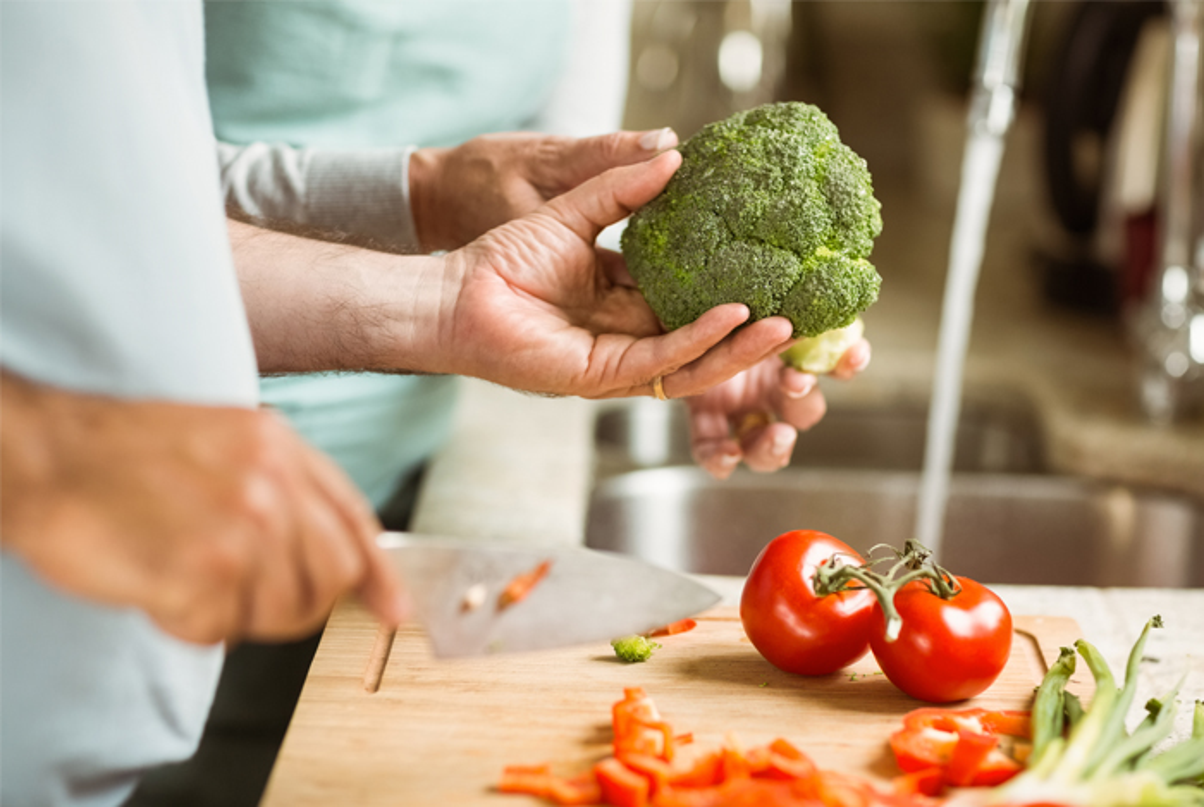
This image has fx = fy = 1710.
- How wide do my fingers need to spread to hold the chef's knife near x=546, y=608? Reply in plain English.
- Maybe 1.9 inches.
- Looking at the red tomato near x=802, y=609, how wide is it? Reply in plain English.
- It measures about 2.8 inches.
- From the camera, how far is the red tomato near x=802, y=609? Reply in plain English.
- I'd say 35.2 inches.
